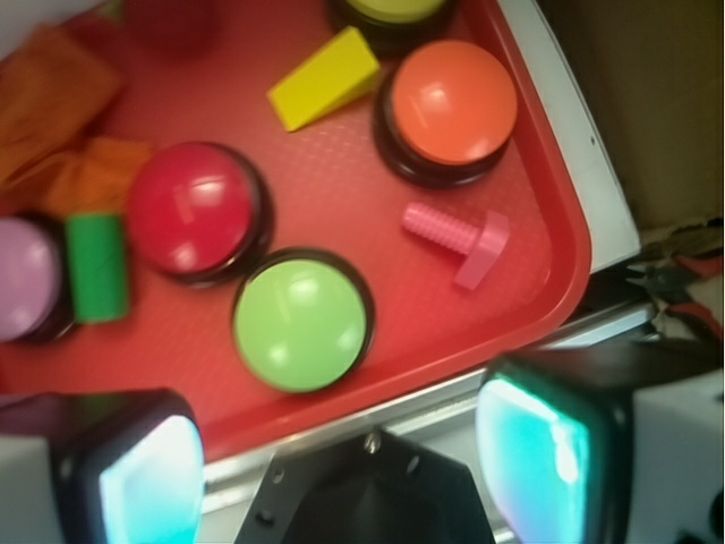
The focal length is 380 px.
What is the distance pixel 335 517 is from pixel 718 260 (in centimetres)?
26.7

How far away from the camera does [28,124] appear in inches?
7.81

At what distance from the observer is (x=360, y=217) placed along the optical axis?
9.18 inches

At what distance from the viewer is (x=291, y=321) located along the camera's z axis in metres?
0.20

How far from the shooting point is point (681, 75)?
181 millimetres

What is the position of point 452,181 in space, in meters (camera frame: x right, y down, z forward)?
(0.065, -0.057, 0.223)

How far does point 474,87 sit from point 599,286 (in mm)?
148

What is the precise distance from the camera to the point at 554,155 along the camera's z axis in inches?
8.61

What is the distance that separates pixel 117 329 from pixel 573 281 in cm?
28.2

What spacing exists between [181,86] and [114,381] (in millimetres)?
193

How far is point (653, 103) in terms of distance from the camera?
0.20m

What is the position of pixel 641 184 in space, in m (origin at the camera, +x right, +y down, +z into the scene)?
(0.195, -0.061, 0.230)

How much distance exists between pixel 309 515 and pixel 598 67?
326 mm

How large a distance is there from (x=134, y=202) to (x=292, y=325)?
0.11 metres

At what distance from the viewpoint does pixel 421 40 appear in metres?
0.22

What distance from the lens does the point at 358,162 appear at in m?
0.23

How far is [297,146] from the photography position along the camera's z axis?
23.3 cm

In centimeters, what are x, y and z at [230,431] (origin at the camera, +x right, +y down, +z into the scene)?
(-6.8, 9.2, 22.2)
